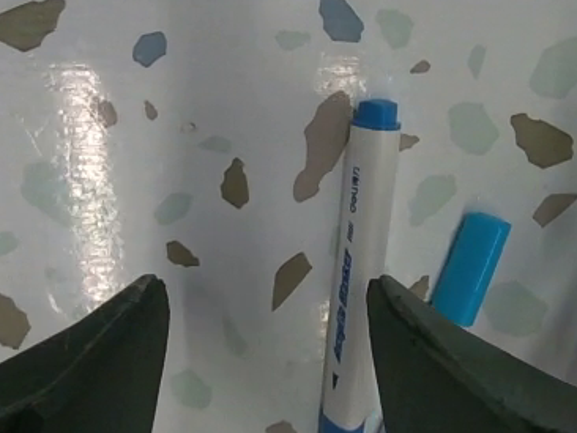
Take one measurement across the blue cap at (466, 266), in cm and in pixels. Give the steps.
Actual span ~ 1.2 cm
Opposite edges: (448, 259), (490, 276)
Span in pixels = sqrt((490 - 448)**2 + (276 - 259)**2) = 45 px
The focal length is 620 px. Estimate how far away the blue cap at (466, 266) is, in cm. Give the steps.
Distance = focal length * actual span / span in pixels = 620 * 1.2 / 45 = 16.5 cm
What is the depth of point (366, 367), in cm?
17.7
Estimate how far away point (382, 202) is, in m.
0.169
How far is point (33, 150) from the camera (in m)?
0.165
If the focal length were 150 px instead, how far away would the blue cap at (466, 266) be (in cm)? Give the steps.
Distance = focal length * actual span / span in pixels = 150 * 1.2 / 45 = 4.0 cm
